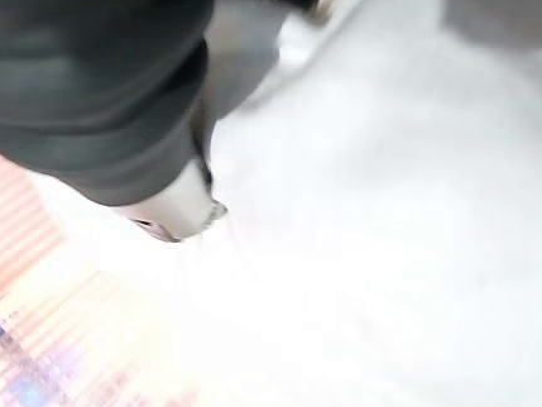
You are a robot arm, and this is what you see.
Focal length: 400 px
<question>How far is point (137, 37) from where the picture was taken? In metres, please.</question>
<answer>0.080m</answer>
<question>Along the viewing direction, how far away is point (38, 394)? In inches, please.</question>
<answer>33.1in</answer>
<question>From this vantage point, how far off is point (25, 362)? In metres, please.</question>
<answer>0.859m</answer>
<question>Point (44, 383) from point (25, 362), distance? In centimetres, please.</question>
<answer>6.6cm</answer>
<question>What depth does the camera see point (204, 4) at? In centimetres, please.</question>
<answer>7.2cm</answer>
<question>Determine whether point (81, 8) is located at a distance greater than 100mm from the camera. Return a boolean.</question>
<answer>false</answer>
